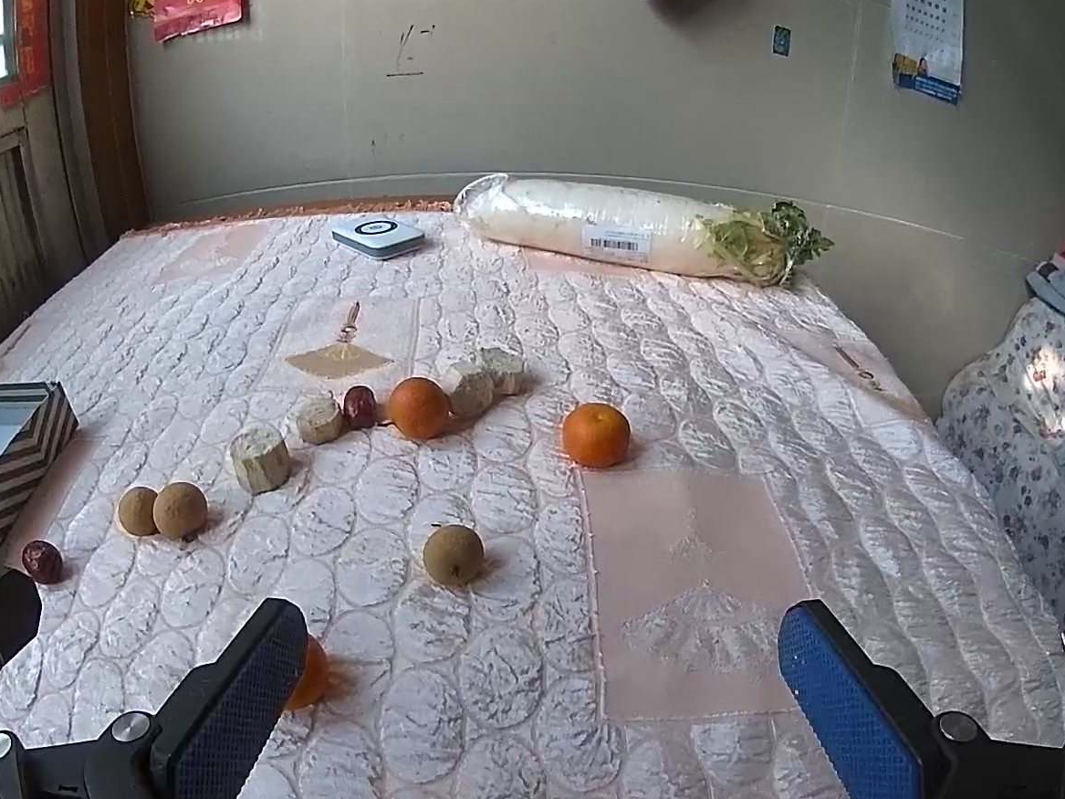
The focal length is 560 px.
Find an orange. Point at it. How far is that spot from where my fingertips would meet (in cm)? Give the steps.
Where the fingertips would meet: at (536, 601), depth ≈ 12.9 cm
Orange: at (592, 434), depth ≈ 27.2 cm
Forward = object depth − fingertip depth = 27.2 − 12.9 = 14.3 cm
Right of the fingertips ≈ 2.8 cm
Down from the fingertips ≈ -4.2 cm
Distance = √(forward² + right² + down²) = √(14.3² + 2.8² + (-4.2)²) = 15.2 cm
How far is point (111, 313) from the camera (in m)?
0.412
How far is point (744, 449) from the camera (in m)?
0.299
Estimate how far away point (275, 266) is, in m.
0.472
